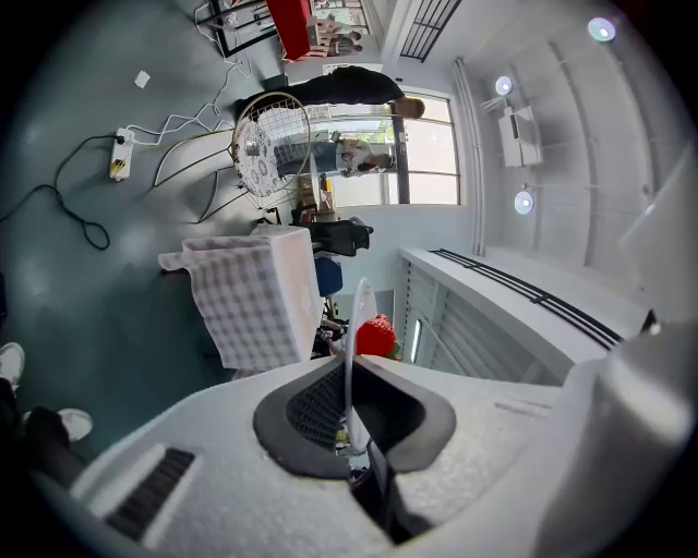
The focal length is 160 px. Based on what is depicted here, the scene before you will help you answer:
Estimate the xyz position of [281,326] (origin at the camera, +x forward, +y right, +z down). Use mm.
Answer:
(603, -265, 197)

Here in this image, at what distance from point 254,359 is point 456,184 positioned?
597.2 cm

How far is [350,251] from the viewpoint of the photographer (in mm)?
1807

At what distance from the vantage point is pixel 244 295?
55.5 centimetres

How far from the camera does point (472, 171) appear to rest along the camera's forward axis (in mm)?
3598

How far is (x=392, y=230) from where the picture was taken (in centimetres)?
427.9

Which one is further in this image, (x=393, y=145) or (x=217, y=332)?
(x=393, y=145)

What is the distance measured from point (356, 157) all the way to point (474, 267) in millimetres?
2908

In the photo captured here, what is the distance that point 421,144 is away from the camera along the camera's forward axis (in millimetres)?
3669

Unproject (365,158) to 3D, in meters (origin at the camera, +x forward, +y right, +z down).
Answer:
(1.553, 0.177, -1.279)

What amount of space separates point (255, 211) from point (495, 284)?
2.955 m

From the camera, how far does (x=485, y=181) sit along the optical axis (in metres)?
3.434

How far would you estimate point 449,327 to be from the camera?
266.8 cm

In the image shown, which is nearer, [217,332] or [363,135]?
[217,332]

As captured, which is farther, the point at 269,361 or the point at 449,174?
the point at 449,174

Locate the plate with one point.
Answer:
[357, 317]

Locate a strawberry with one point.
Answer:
(375, 336)

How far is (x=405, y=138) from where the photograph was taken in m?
3.584

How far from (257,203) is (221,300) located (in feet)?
4.594
